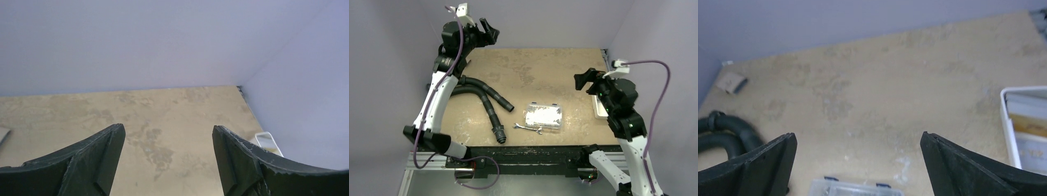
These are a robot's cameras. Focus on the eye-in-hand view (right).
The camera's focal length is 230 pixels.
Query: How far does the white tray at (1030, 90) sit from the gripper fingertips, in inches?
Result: 17.3 inches
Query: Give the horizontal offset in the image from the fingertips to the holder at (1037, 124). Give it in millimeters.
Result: Right 329 millimeters
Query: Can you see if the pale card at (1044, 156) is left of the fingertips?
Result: No
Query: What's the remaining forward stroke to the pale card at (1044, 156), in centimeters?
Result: 13.7 centimeters
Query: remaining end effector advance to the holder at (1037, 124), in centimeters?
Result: 17.9 centimeters
